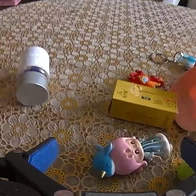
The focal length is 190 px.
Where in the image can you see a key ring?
(159,57)

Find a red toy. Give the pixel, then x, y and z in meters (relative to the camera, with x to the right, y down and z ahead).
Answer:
[146,80], at (0.062, -0.022, 0.239)

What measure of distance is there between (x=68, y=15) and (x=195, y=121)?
0.335 meters

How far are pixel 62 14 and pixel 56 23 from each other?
1.89 inches

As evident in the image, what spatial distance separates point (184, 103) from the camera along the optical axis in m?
0.201

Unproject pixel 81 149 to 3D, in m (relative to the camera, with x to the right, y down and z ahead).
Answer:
(-0.017, 0.050, 0.183)

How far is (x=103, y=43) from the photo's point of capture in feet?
1.041

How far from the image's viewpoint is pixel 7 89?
23.0cm

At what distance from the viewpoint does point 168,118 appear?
0.625 ft

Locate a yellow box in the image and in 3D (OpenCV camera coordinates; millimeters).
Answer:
(142, 103), at (45, 6, 188)

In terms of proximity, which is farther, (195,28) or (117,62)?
(195,28)

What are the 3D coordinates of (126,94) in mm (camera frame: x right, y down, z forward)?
(30, -4, 195)

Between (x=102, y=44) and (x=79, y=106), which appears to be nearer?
(x=79, y=106)

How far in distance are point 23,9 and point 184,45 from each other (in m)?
0.379

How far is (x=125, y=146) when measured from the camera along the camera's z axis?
15.4cm

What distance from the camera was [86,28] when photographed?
0.350 meters

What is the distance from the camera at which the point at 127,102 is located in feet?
0.621

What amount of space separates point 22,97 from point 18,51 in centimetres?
12.3

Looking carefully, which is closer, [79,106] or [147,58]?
[79,106]

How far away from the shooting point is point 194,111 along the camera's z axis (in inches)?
7.36
